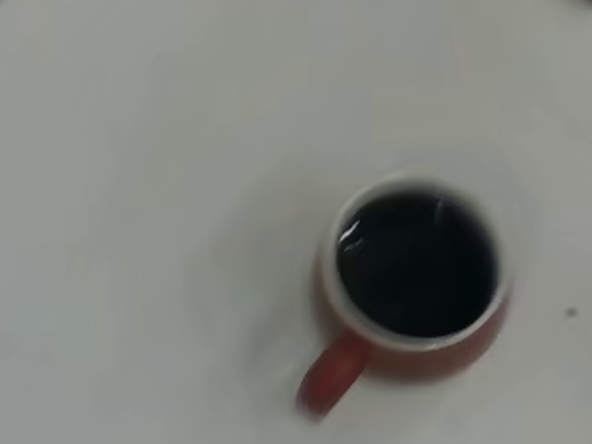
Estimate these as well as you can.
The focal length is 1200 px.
How far apart are the point at (x=276, y=118) and the cup located at (x=410, y=293) in real space, point to point? Measure in centimeters. Answer in a sentence. Answer: The Euclidean distance from the point at (x=276, y=118) to the cup located at (x=410, y=293) measures 14.0 cm.
Which of the cup located at (x=410, y=293) and the point at (x=276, y=118) is the camera farther from? Answer in a sentence. Answer: Comparing how far the cup located at (x=410, y=293) and the point at (x=276, y=118) are from the camera, the farther is the point at (x=276, y=118).
Work out how far the point at (x=494, y=32) is from the camera's viewpoint. Measure in centimeters. Answer in a sentence. Answer: The z-distance from the camera to the point at (x=494, y=32) is 65.0 cm.
